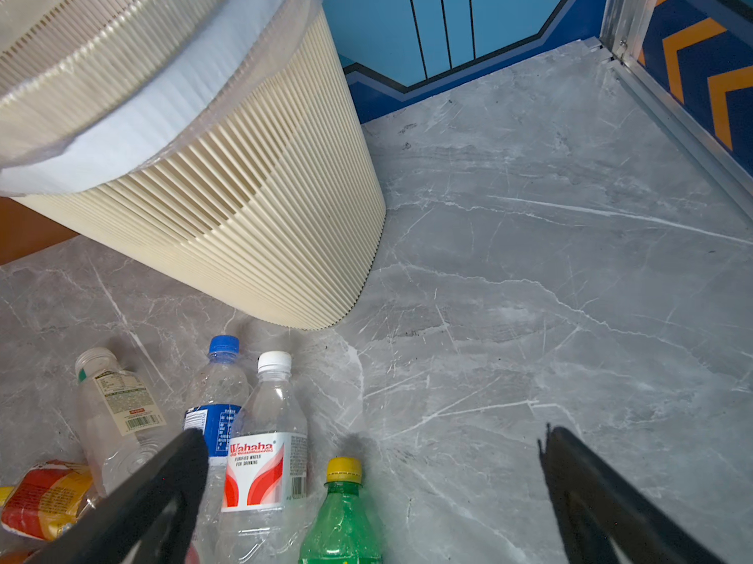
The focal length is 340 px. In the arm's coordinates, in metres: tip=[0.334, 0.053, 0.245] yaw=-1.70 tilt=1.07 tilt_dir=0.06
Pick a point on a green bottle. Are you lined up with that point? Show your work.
Green bottle: at (342, 541)
Spot straight below the gripper: (463, 469)
Error right in the picture ≈ -0.087 m
Error up in the picture ≈ -0.042 m
Picture right, in the arm's axes = (cos(yaw), sin(yaw)) = (cos(-1.70), sin(-1.70)) = (-0.129, -0.992)
Picture up, in the arm's axes = (-sin(yaw), cos(yaw)) = (0.992, -0.129)
Move = error right × picture right + error up × picture up = -0.087 × (-0.129, -0.992) + (-0.042) × (0.992, -0.129) = (-0.030, 0.092) m
New position = tip + move = (0.334, 0.053) + (-0.030, 0.092) = (0.304, 0.145) m
Distance to move = √((-0.030)² + 0.092²) = 0.097 m
Lined up (within 0.02 m)? 0.097 ≥ 0.02, so no
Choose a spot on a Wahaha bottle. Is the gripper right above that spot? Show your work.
Wahaha bottle: at (261, 524)
Spot straight below the gripper: (463, 469)
Error right in the picture ≈ -0.149 m
Error up in the picture ≈ -0.031 m
Picture right, in the arm's axes = (cos(yaw), sin(yaw)) = (cos(-1.70), sin(-1.70)) = (-0.129, -0.992)
Picture up, in the arm's axes = (-sin(yaw), cos(yaw)) = (0.992, -0.129)
Move = error right × picture right + error up × picture up = -0.149 × (-0.129, -0.992) + (-0.031) × (0.992, -0.129) = (-0.012, 0.152) m
New position = tip + move = (0.334, 0.053) + (-0.012, 0.152) = (0.322, 0.205) m
Distance to move = √((-0.012)² + 0.152²) = 0.152 m
Lined up (within 0.02 m)? 0.152 ≥ 0.02, so no
